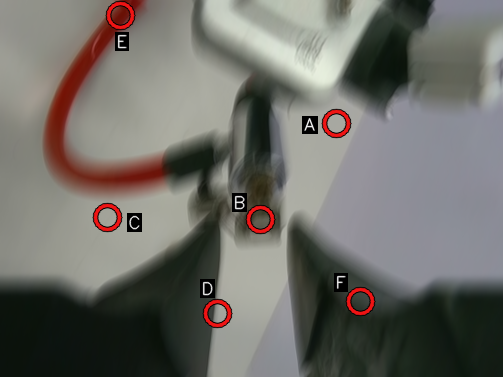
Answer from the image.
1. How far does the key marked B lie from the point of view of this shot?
13.9 cm
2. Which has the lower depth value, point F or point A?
Point F
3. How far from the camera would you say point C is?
32.5 cm
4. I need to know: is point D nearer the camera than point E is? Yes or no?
No
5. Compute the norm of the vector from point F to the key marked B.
7.6 cm
